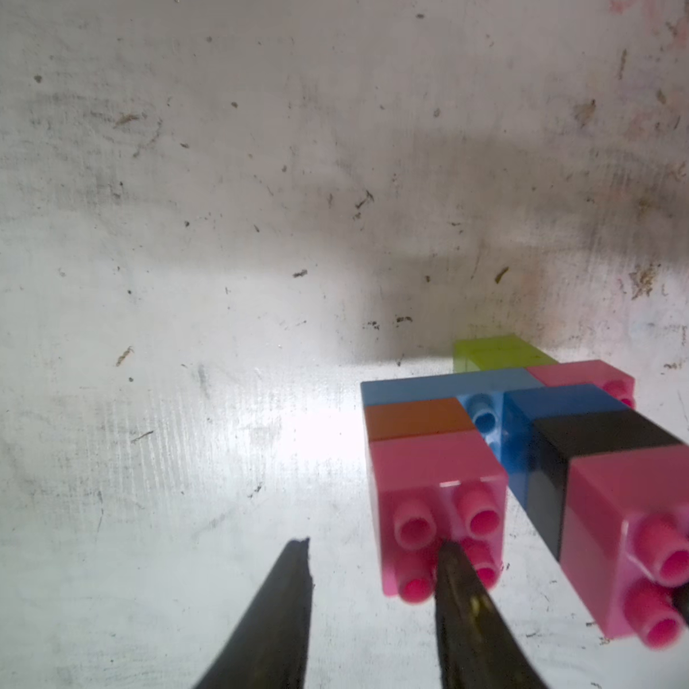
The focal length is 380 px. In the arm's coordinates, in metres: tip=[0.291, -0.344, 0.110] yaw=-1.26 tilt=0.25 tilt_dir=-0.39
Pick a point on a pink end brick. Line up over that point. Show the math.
Pink end brick: pixel (437, 477)
Going straight down, the gripper lands at: (372, 561)
Offset right in the picture: about 0.015 m
Offset up in the picture: about 0.023 m
Picture right, in the arm's axes = (cos(yaw), sin(yaw)) = (cos(-1.26), sin(-1.26)) = (0.306, -0.952)
Picture up, in the arm's axes = (-sin(yaw), cos(yaw)) = (0.952, 0.306)
Move = offset right * picture right + offset up * picture up = 0.015 * (0.306, -0.952) + 0.023 * (0.952, 0.306) = (0.026, -0.007) m
New position = tip + move = (0.291, -0.344) + (0.026, -0.007) = (0.317, -0.351) m
Distance to move = sqrt(0.026^2 + (-0.007)^2) = 0.027 m
Lined up before moving (within 0.02 m)? 0.027 >= 0.02, so no
